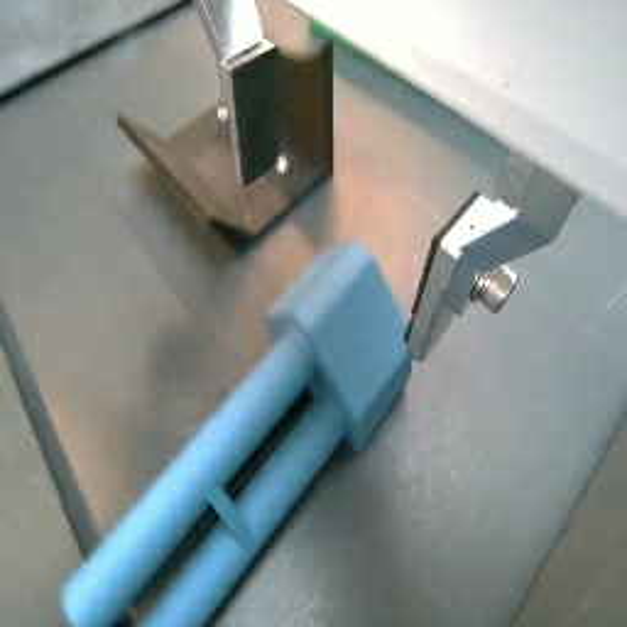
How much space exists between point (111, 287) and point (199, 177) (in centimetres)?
8.7

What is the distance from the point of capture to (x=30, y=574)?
0.153 meters

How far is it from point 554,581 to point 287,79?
0.261m

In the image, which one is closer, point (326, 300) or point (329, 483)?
point (326, 300)

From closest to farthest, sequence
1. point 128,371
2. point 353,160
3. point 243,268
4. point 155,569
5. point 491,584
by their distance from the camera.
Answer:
point 155,569 < point 491,584 < point 128,371 < point 243,268 < point 353,160

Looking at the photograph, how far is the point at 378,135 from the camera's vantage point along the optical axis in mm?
308

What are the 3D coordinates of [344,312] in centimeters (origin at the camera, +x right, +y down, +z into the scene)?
(1.6, -0.1, 16.2)

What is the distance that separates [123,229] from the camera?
0.278m

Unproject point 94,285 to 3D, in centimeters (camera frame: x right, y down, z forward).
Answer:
(-14.2, -1.5, 25.5)

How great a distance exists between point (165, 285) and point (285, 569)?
6.02 inches

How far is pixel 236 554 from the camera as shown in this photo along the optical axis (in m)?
0.156

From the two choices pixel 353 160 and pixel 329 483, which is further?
pixel 353 160

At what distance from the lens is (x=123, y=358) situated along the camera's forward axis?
0.742 ft

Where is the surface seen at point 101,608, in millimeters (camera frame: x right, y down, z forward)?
(-69, 74, 128)

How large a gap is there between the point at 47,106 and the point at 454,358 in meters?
0.399

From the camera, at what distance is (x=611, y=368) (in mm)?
203

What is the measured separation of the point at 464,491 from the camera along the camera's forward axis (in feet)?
0.590

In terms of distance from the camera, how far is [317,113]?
0.264m

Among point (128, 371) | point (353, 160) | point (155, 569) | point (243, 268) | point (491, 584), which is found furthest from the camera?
point (353, 160)

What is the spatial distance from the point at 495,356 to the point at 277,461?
0.421 ft

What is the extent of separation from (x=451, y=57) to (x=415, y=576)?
0.156m

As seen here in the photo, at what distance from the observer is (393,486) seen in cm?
18.3

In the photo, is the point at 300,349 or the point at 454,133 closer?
the point at 300,349
